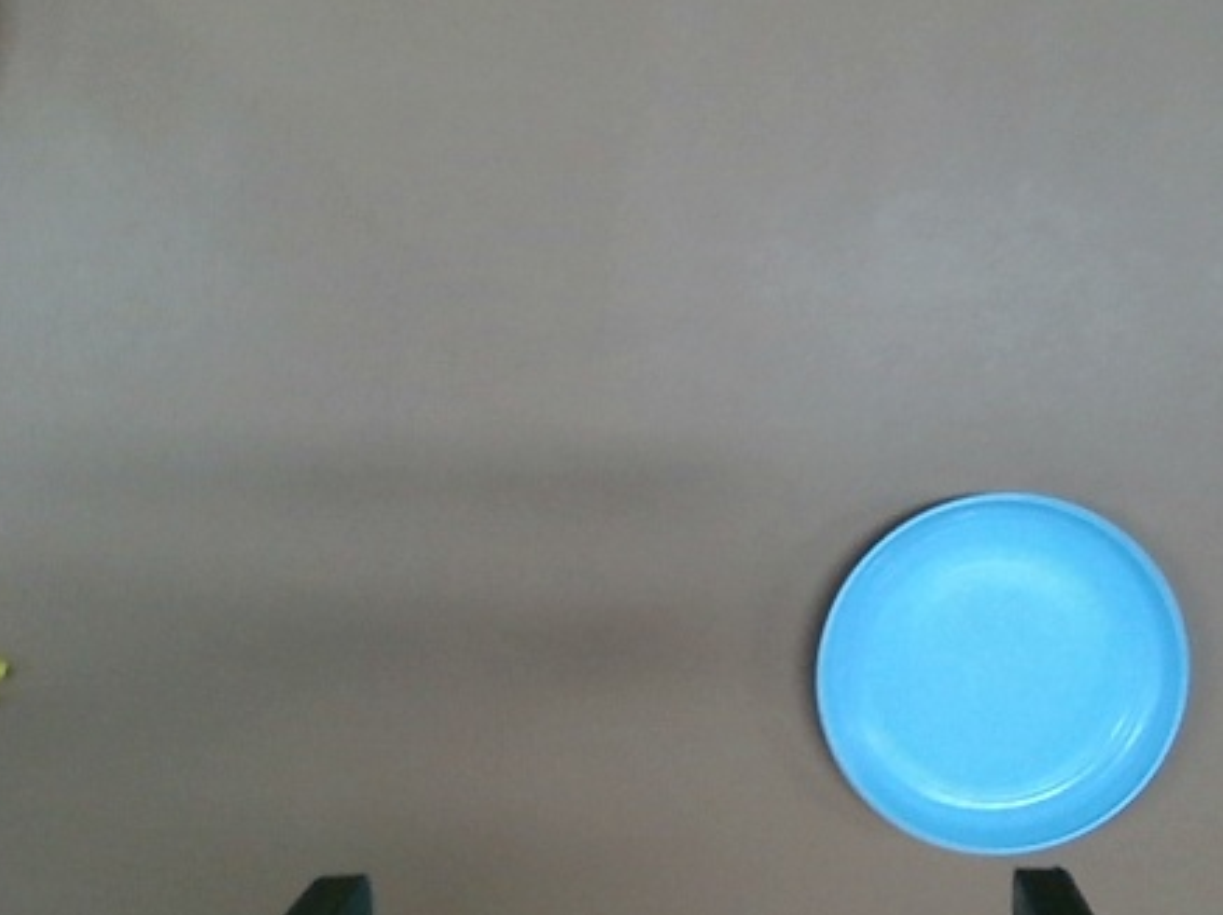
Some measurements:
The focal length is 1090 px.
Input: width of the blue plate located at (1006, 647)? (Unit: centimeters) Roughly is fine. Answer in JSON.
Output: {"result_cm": 20}
